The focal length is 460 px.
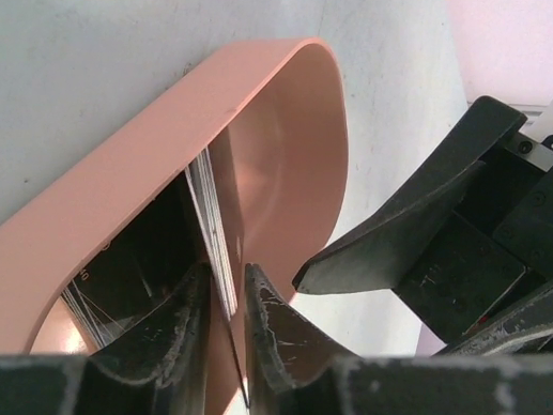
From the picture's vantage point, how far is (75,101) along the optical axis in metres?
0.140

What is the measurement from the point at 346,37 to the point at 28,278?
0.277 meters

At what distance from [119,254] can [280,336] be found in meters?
0.087

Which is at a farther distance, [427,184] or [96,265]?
[427,184]

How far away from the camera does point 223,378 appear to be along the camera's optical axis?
0.549 feet

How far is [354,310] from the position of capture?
46.0cm

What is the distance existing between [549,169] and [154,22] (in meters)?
0.173

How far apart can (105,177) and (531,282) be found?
0.586ft

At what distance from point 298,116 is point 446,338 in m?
0.125

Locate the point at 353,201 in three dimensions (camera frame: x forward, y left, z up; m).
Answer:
(0.394, -0.063, 0.005)

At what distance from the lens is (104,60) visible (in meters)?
0.147

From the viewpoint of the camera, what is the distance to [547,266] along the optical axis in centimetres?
19.8

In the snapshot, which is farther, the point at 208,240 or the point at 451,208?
the point at 451,208

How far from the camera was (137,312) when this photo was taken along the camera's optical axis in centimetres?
16.7

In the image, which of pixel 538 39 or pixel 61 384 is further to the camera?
pixel 538 39

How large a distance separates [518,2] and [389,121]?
9.78 inches

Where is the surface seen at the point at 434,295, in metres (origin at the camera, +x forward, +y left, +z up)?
(0.223, -0.074, -0.042)

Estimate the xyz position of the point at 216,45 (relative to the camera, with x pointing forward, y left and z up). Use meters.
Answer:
(0.198, 0.026, 0.070)

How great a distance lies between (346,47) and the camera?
0.324m

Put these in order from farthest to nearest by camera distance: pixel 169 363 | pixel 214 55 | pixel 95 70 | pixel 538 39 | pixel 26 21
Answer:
pixel 538 39 → pixel 214 55 → pixel 95 70 → pixel 26 21 → pixel 169 363

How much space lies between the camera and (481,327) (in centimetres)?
15.9

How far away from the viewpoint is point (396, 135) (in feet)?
1.559

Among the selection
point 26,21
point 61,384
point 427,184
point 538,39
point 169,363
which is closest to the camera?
point 61,384
